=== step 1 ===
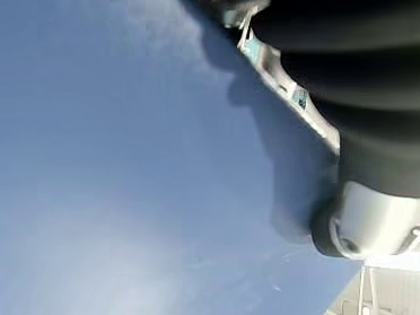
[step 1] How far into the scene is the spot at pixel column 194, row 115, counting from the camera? 0.077 metres
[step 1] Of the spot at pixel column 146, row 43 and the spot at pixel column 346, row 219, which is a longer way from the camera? The spot at pixel column 346, row 219
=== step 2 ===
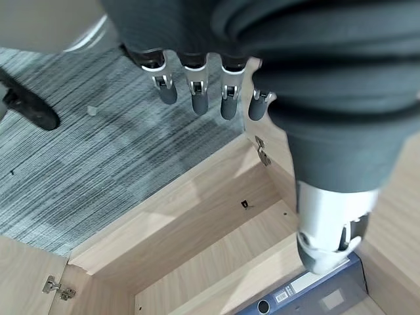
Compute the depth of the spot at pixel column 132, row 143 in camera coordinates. 0.662 metres
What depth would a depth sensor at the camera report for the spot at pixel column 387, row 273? 0.308 metres
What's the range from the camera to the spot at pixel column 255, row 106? 0.161 metres
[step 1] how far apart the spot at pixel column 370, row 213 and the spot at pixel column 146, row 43 0.063 metres
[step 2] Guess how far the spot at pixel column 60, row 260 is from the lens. 0.727 metres
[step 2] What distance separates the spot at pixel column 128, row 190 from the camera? 0.736 metres
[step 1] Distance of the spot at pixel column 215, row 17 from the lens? 0.072 metres
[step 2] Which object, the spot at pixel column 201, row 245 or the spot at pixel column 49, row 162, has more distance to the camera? The spot at pixel column 201, row 245
